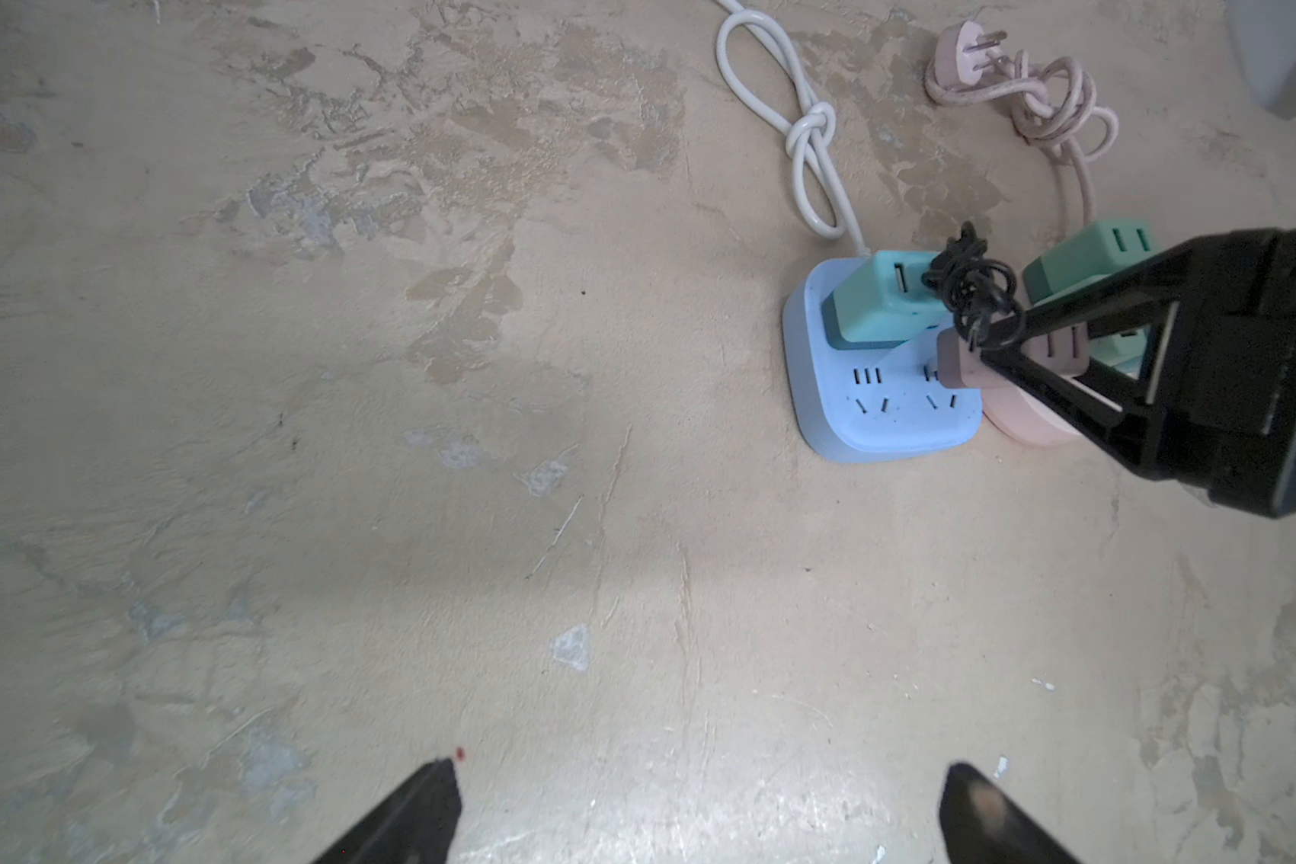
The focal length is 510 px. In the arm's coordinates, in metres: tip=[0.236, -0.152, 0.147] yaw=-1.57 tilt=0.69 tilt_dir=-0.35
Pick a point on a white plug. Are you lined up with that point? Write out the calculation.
White plug: at (965, 46)
Going straight down, the gripper lands at: (609, 623)
Gap right in the image ~ 0.220 m
Gap up in the image ~ 0.326 m
Image right, in the arm's axes = (cos(yaw), sin(yaw)) = (cos(-1.57), sin(-1.57)) = (0.001, -1.000)
Image up, in the arm's axes = (-sin(yaw), cos(yaw)) = (1.000, 0.001)
Move = gap right * image right + gap up * image up = 0.220 * (0.001, -1.000) + 0.326 * (1.000, 0.001) = (0.326, -0.220) m
New position = tip + move = (0.236, -0.152) + (0.326, -0.220) = (0.562, -0.372) m
Length of the move = sqrt(0.326**2 + (-0.220)**2) = 0.393 m
Lined up (within 0.02 m)? 0.393 >= 0.02, so no
